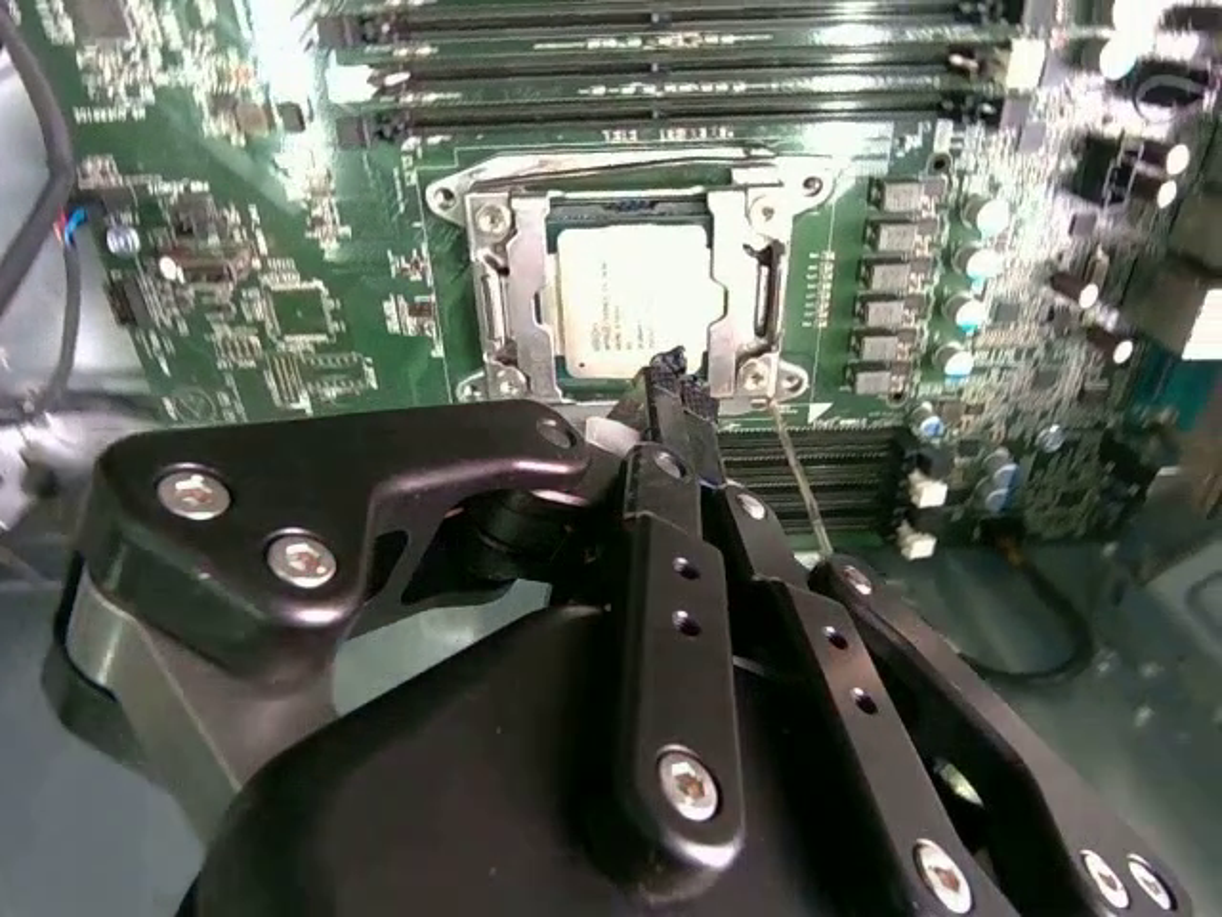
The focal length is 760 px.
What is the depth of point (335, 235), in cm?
19.9
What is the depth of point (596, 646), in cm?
8.5
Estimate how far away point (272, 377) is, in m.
0.221
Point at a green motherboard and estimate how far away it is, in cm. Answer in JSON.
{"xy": [892, 211], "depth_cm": 19.4}
